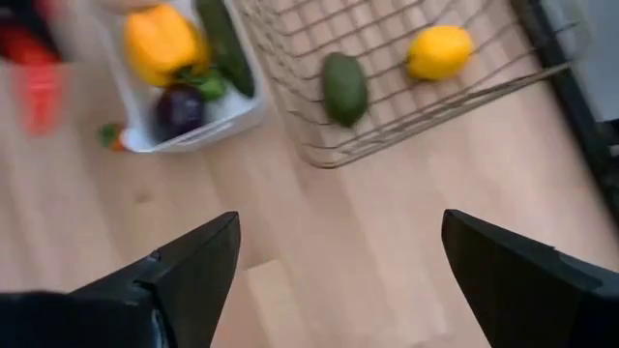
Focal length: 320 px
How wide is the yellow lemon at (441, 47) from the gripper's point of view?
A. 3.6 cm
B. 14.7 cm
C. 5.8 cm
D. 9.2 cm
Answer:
C
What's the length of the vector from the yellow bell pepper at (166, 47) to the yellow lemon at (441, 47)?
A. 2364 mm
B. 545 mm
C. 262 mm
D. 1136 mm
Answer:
C
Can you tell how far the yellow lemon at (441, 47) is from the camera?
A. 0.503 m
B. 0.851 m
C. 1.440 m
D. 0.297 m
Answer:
D
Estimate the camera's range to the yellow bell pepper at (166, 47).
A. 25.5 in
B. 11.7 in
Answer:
B
